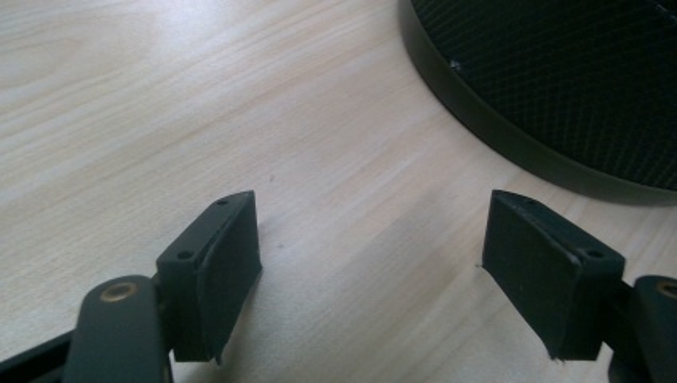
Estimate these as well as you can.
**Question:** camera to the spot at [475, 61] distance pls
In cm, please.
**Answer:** approximately 13.4 cm

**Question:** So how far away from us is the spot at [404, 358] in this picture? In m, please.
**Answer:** approximately 0.105 m

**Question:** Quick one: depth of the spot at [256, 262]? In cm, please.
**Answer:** approximately 10.6 cm

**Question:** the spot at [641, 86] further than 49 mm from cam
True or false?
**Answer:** true

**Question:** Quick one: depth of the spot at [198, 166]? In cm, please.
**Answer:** approximately 12.1 cm

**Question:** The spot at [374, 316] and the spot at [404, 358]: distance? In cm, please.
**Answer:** approximately 1.5 cm

